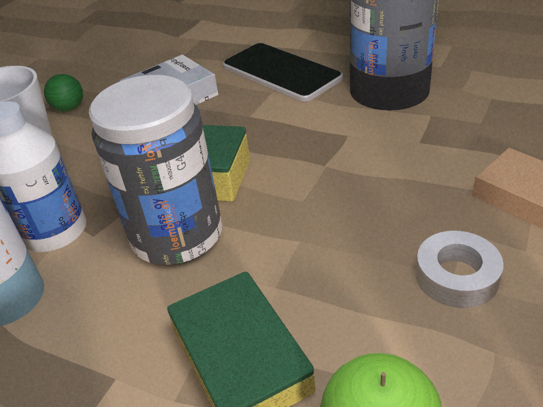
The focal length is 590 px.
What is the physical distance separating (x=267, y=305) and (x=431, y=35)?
342 millimetres

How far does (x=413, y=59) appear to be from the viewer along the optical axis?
1.930 ft

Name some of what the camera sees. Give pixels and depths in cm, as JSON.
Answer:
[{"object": "sponge", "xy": [241, 346], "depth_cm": 38.0}, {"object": "jar", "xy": [157, 167], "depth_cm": 41.1}, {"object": "ball", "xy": [63, 92], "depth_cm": 65.6}]

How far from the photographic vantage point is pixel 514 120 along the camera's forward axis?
59.0cm

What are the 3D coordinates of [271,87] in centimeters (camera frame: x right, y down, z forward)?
(0.0, -13.4, 67.8)

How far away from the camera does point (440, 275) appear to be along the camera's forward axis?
0.422 metres

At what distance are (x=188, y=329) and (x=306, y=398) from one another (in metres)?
0.090

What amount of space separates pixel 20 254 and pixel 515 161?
0.411 m

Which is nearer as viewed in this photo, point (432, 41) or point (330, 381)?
point (330, 381)

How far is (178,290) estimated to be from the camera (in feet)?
1.506

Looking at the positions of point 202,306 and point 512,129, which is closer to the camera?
point 202,306

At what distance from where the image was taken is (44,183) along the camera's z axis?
0.469 m

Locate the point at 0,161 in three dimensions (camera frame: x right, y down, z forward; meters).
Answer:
(-0.209, -0.033, 0.450)

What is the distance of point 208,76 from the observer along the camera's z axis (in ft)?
2.167

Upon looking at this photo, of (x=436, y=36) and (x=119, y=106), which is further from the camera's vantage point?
(x=436, y=36)

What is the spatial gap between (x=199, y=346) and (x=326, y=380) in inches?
3.42

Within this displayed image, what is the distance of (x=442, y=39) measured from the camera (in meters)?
0.735

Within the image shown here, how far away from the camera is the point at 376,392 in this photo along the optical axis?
30.8 cm
